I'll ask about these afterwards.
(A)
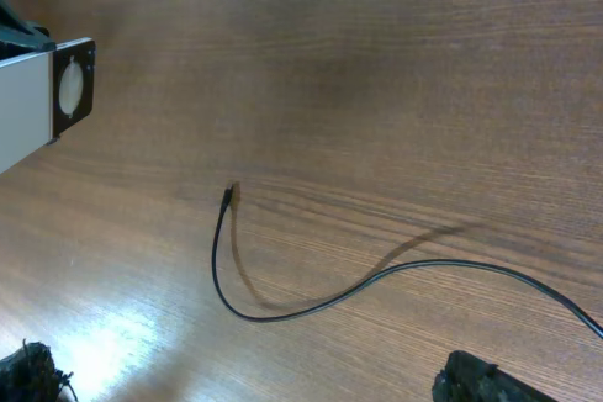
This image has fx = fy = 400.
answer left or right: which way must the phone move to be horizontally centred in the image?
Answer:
Right.
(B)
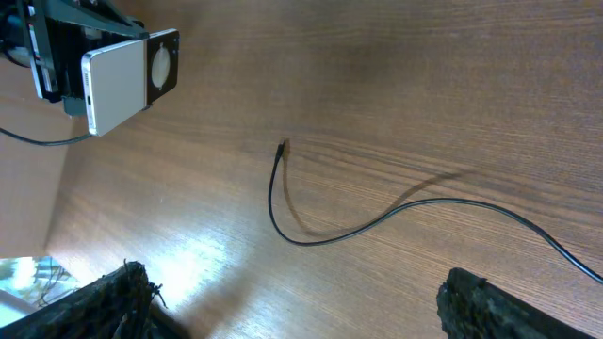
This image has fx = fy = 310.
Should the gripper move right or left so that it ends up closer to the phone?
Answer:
Left.
